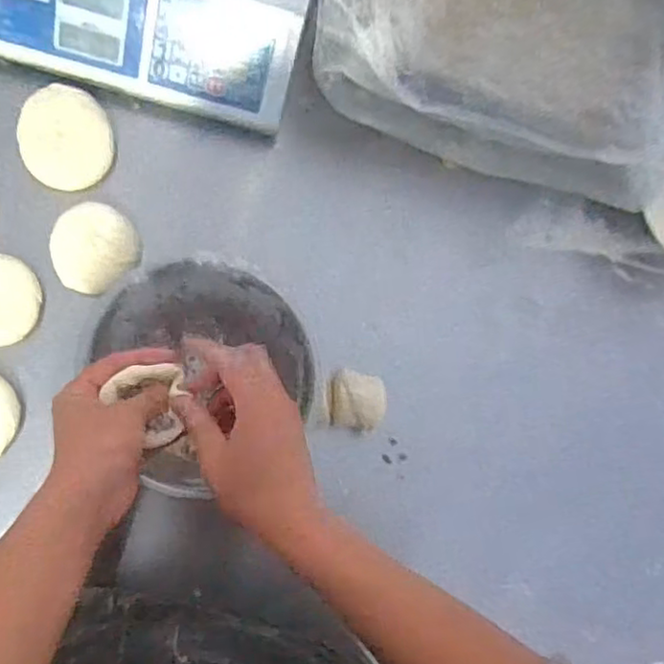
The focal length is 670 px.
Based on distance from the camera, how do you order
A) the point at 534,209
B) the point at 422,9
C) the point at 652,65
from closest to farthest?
the point at 422,9, the point at 652,65, the point at 534,209

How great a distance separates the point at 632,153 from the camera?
64.6 centimetres

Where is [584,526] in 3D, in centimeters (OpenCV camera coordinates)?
(25.1, 20.3, 70.1)

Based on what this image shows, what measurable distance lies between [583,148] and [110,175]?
0.432m

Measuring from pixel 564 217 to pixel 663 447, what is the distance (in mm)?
256

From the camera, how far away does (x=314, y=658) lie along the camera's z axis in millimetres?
468

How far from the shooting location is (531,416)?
701 millimetres

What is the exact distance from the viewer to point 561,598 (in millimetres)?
678

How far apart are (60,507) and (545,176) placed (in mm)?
525

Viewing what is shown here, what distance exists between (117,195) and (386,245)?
272mm

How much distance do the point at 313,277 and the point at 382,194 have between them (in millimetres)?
108

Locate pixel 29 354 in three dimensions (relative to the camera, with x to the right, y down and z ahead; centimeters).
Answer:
(-29.5, 2.3, 61.3)

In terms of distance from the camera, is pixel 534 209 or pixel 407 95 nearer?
pixel 407 95

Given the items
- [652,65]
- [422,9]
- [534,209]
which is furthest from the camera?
[534,209]

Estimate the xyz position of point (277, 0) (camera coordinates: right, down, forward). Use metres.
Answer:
(-0.054, -0.276, 0.617)

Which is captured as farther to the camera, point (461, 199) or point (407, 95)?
point (461, 199)

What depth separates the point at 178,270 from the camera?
1.902ft

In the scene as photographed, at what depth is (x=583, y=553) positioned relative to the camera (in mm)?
696

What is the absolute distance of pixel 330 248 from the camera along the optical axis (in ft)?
2.270

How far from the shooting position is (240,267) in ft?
1.894

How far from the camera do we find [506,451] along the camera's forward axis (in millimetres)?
690

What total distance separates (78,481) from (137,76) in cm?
40.4
